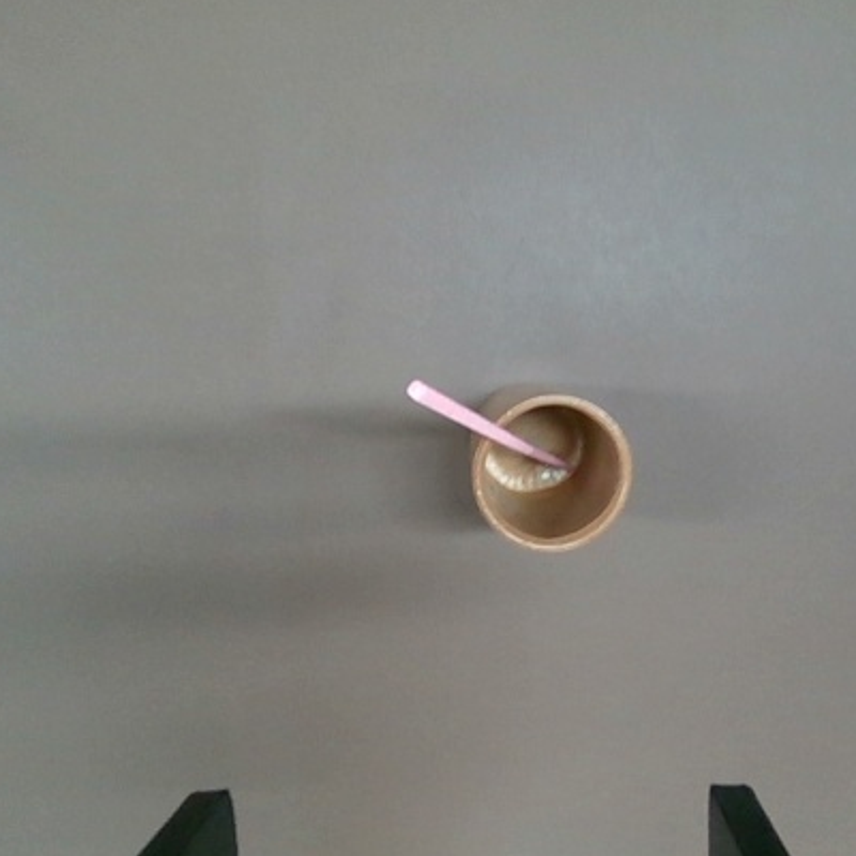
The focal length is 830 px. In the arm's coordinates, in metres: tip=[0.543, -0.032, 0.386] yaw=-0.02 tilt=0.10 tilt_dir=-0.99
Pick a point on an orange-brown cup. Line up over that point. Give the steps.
Orange-brown cup: at (544, 508)
Spot straight below the gripper: (469, 474)
Offset right in the picture ≈ 0.045 m
Offset up in the picture ≈ -0.014 m
Picture right, in the arm's axes = (cos(yaw), sin(yaw)) = (cos(-0.02), sin(-0.02)) = (1.000, -0.020)
Picture up, in the arm's axes = (-sin(yaw), cos(yaw)) = (0.020, 1.000)
Move = offset right × picture right + offset up × picture up = 0.045 × (1.000, -0.020) + (-0.014) × (0.020, 1.000) = (0.045, -0.015) m
Target = tip + move = (0.543, -0.032) + (0.045, -0.015) = (0.588, -0.047) m
Distance to move = √(0.045² + (-0.015)²) = 0.047 m
Lined up before moving (within 0.02 m)? 0.047 ≥ 0.02, so no
